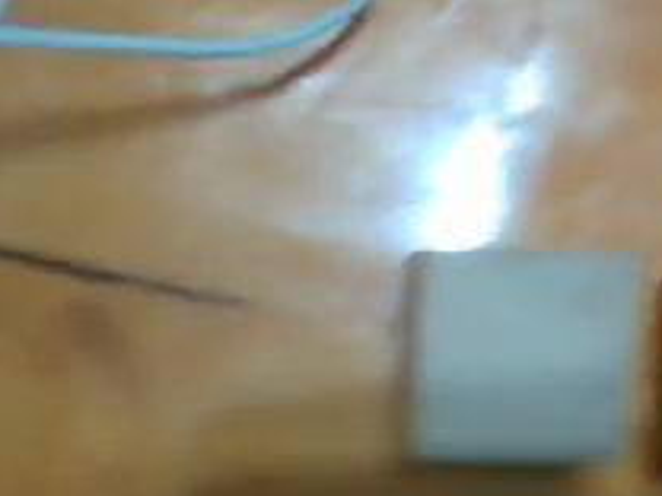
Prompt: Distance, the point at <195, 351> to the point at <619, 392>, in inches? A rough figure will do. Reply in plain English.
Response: The Euclidean distance from the point at <195, 351> to the point at <619, 392> measures 4 inches.

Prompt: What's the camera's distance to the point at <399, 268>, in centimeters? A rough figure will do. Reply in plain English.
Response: Measured from the camera, the point at <399, 268> is 37 centimeters away.

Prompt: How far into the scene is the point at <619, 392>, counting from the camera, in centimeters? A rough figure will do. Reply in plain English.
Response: The point at <619, 392> has a depth from the camera of 32 centimeters.

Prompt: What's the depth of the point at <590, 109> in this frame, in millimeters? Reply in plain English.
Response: The estimated depth of the point at <590, 109> from the camera is 372 millimeters.

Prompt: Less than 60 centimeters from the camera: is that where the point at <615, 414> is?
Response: yes

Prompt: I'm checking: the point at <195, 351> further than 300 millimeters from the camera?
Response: yes

